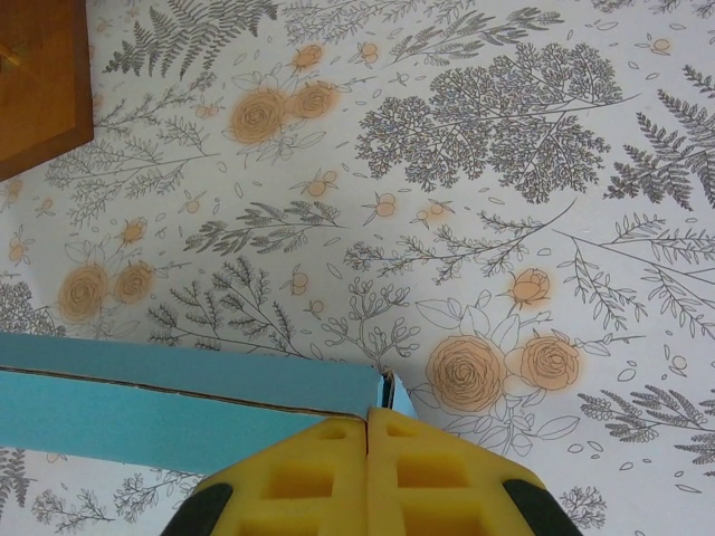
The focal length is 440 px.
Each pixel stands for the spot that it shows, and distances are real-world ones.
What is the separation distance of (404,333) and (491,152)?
0.383ft

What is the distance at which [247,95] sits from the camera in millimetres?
314

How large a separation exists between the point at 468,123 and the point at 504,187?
48 mm

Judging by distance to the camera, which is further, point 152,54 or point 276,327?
point 152,54

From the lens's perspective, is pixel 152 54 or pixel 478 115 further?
pixel 152 54

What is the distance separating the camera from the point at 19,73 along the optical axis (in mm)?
360

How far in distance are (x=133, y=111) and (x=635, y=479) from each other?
0.400m

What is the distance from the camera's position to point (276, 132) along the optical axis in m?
0.298

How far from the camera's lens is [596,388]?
0.206 m

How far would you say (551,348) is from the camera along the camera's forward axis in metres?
0.216

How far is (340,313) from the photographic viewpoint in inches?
9.82

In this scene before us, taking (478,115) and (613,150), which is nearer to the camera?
(613,150)

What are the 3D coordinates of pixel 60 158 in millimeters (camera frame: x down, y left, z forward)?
(-88, 240, 345)

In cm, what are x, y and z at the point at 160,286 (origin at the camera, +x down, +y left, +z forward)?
(1.2, 13.2, 28.5)

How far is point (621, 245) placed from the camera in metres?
0.222

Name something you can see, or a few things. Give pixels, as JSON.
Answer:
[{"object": "box", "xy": [167, 408]}]

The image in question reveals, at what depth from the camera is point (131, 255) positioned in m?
0.299

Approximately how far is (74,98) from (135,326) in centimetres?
19.3
